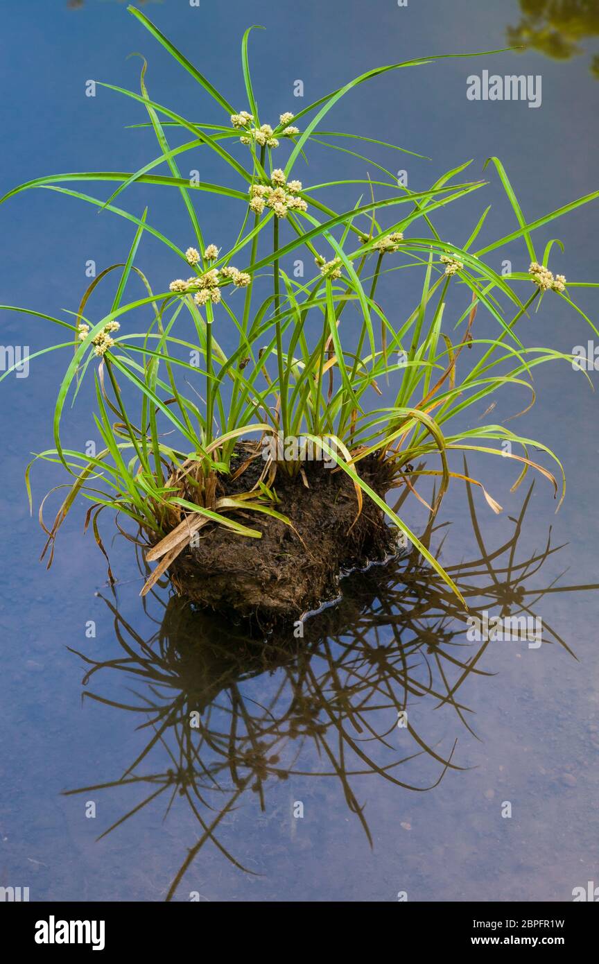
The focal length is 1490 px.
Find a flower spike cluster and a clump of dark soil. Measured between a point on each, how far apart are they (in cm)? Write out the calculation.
Flower spike cluster: at (208, 279), depth: about 112.9 cm
Clump of dark soil: at (286, 551), depth: about 134.6 cm
Offset across the image: about 22.3 cm
Depth offset = 134.6 - 112.9 = 21.7 cm
Straight-line distance = sqrt(offset across the image^2 + depth offset^2) = sqrt(22.3^2 + 21.7^2) = 31.1 cm
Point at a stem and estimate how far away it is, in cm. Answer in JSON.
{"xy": [279, 333], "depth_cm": 129.5}
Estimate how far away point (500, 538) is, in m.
1.462
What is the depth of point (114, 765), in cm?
125.9
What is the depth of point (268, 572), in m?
1.328
